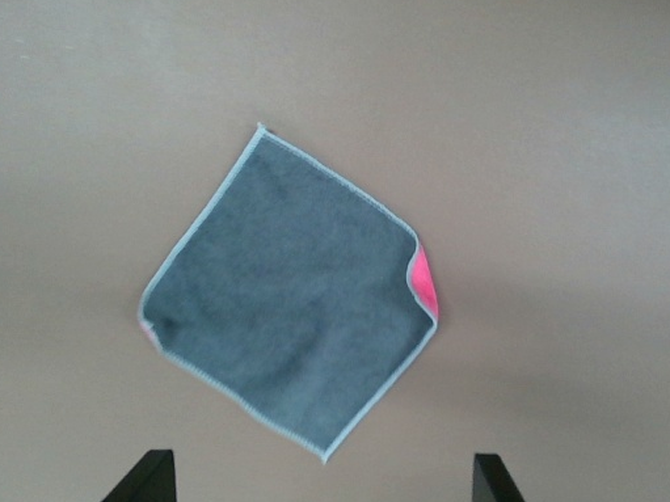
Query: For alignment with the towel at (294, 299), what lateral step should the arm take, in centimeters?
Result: Taken left-right from the claw, the towel at (294, 299) is located 5.0 cm to the left.
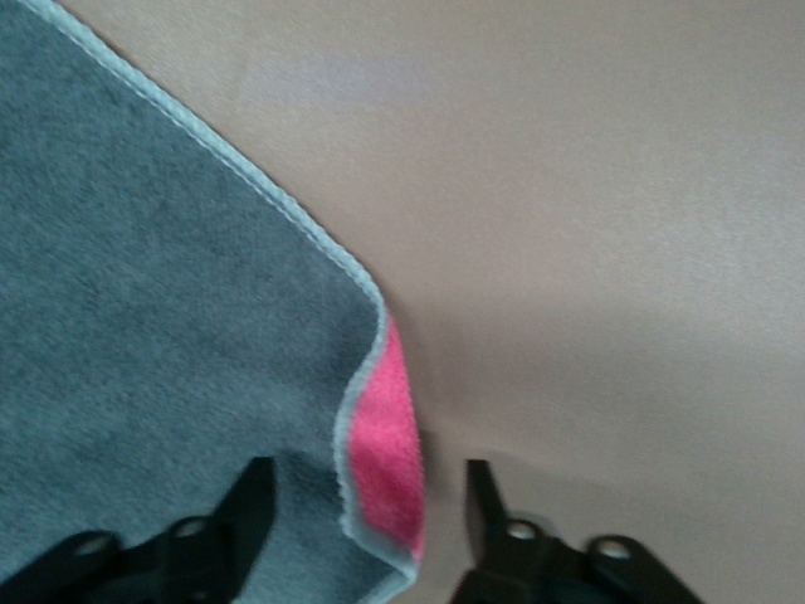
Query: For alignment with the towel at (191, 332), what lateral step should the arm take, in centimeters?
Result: Taken left-right from the claw, the towel at (191, 332) is located 5.6 cm to the left.
